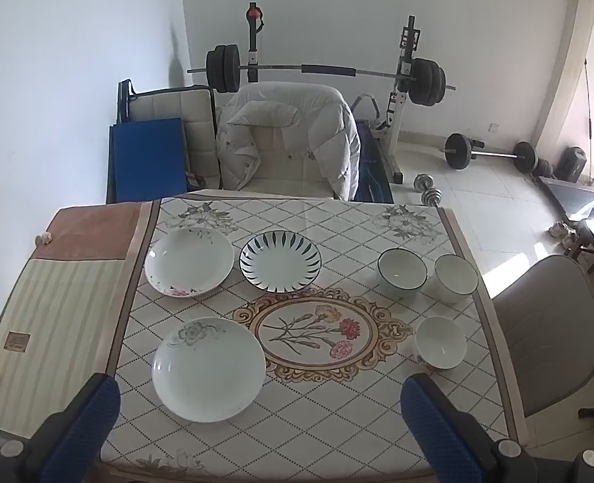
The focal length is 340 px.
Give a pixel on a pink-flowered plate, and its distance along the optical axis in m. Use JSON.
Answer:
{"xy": [190, 262], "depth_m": 0.791}

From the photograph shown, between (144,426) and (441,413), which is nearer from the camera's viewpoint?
(441,413)

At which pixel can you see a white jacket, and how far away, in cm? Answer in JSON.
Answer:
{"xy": [288, 142], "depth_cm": 139.5}

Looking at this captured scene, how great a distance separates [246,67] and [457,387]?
208.8 cm

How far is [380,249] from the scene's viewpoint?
0.855 meters

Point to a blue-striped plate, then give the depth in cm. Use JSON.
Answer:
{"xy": [280, 261], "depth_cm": 80.8}

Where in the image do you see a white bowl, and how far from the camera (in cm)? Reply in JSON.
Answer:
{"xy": [455, 276], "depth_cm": 77.7}

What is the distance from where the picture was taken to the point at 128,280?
0.743m

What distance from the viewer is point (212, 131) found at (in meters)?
1.411

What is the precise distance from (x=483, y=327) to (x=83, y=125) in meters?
1.387

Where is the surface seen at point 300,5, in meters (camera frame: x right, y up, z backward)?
(0.075, 1.638, -1.966)

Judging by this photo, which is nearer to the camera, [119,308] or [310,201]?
[119,308]

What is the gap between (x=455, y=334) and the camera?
65.9 cm

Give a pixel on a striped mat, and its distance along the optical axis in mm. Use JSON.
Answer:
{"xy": [56, 321], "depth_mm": 644}

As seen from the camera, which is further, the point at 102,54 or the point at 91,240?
the point at 102,54

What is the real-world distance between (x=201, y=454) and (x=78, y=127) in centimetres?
109.9

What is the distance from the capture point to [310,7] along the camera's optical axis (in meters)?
1.980

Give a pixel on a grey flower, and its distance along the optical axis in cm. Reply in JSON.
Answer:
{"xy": [200, 331], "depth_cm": 66.1}

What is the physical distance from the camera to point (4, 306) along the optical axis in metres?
0.644

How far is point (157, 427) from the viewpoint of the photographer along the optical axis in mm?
517

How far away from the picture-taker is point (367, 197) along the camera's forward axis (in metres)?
1.915

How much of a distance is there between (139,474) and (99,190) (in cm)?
106.8

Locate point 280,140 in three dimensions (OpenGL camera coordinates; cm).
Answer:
(-6.1, 42.6, -139.3)
